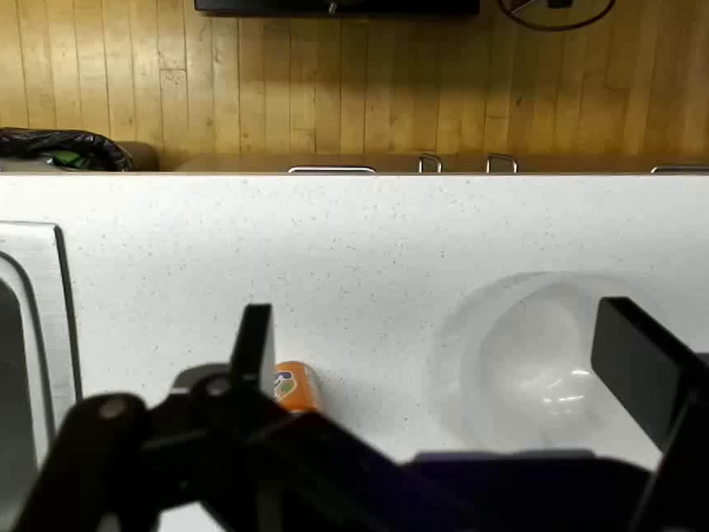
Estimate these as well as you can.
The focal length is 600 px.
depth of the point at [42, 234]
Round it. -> 21 inches
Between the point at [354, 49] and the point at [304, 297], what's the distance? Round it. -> 37 inches
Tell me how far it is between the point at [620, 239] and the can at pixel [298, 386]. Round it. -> 14 inches
